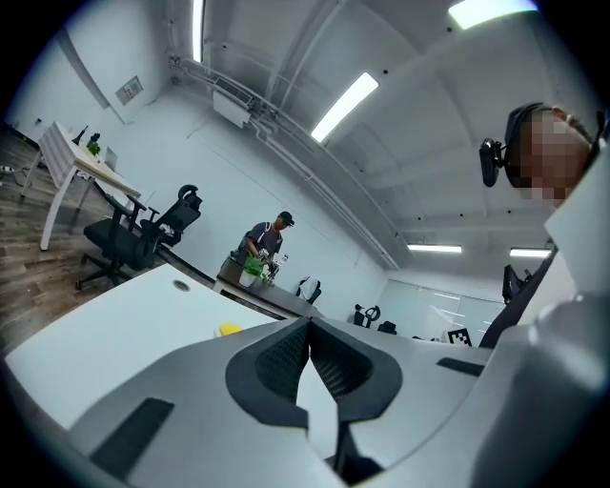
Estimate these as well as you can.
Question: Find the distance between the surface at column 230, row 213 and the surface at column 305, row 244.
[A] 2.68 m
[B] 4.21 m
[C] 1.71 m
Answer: [C] 1.71 m

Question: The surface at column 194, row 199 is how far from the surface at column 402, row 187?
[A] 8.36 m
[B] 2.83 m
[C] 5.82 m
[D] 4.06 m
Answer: [D] 4.06 m

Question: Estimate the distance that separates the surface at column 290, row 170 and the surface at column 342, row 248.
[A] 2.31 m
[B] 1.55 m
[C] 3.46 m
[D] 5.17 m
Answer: [A] 2.31 m

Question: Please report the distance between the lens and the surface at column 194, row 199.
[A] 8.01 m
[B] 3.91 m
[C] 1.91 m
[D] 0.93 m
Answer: [C] 1.91 m

